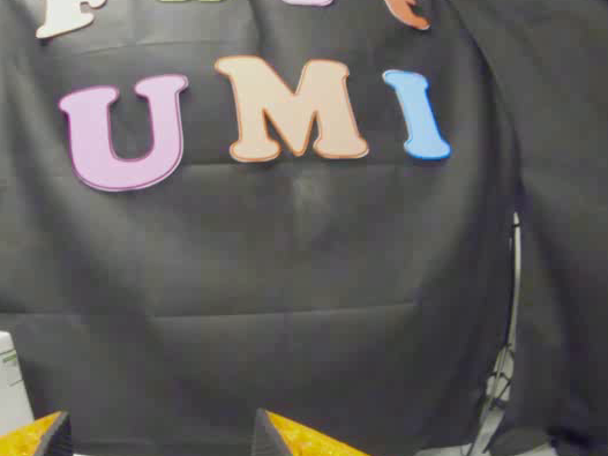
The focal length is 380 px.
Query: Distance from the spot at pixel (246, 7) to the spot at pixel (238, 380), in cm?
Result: Approximately 108.5 cm.
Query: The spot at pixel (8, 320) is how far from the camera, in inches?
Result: Approximately 25.2 in.
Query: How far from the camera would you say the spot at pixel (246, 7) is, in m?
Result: Approximately 0.868 m.
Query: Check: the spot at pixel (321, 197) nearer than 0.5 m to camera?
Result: No.
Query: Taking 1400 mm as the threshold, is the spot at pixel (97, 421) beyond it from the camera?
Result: No.
